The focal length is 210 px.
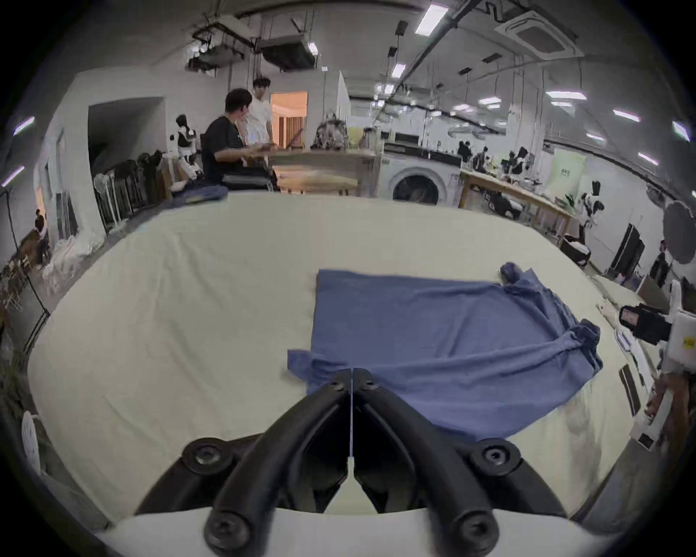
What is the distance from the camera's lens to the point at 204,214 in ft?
1.988

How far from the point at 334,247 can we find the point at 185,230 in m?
0.481

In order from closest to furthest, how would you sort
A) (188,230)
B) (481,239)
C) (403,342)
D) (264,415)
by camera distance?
1. (264,415)
2. (403,342)
3. (188,230)
4. (481,239)

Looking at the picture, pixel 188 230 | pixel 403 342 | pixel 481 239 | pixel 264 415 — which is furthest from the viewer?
pixel 481 239

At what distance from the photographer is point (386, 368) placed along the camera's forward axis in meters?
0.249

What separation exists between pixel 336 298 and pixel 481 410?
282mm

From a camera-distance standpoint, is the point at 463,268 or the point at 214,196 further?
the point at 214,196

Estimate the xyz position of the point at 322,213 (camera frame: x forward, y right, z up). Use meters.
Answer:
(0.676, -0.089, 0.224)

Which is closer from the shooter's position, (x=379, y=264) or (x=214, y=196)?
(x=379, y=264)

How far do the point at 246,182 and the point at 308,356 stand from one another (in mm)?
1517

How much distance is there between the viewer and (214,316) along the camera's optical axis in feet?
0.923

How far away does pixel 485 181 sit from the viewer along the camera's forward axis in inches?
48.69

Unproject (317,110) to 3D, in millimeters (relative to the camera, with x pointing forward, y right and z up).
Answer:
(4516, -869, 4752)

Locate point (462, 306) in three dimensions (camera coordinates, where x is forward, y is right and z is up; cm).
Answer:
(34.8, 21.4, -5.2)

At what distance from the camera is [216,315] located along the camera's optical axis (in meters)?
0.284

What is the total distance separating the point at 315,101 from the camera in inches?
170.91

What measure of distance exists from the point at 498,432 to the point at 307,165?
5.560 feet

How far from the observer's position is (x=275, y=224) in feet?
1.868

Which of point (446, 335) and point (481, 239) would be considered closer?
point (446, 335)

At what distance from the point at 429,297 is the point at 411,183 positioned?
48.74 inches

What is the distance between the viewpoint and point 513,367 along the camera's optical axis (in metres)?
0.245

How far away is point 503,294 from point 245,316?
1.692 ft

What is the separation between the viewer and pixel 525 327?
1.028ft
